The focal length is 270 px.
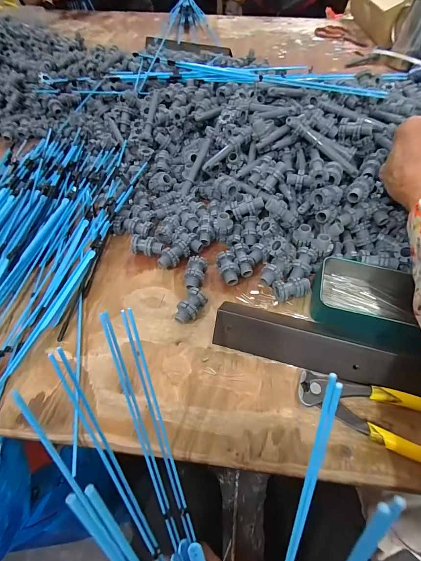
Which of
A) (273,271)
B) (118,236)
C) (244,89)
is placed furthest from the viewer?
(244,89)

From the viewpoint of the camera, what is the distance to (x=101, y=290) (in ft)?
1.030

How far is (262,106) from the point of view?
1.293 feet

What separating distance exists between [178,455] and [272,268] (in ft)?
0.657

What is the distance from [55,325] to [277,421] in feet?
0.776

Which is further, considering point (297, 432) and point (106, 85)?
point (106, 85)

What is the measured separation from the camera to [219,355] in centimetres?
27.4

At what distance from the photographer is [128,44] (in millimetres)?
776

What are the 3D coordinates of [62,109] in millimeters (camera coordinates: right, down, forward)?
(-273, -316, 507)

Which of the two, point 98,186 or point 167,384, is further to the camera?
point 98,186

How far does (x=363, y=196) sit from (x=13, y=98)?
61.7cm

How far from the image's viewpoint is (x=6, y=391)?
0.253 meters

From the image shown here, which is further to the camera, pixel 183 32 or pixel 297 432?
pixel 183 32

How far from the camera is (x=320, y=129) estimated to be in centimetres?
35.1

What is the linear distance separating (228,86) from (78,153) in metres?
0.261

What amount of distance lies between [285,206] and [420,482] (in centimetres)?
27.7

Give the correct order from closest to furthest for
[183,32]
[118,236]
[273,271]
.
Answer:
[273,271] → [118,236] → [183,32]

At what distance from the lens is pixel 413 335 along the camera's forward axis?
25.9 cm

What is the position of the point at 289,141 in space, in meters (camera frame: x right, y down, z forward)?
(0.102, -0.181, 0.357)

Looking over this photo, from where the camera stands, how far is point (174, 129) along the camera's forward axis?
1.413 ft

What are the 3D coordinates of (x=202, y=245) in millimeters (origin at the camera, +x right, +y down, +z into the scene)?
(-10, -43, 340)

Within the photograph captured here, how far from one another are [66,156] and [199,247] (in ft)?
0.868

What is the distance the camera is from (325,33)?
79.4 cm
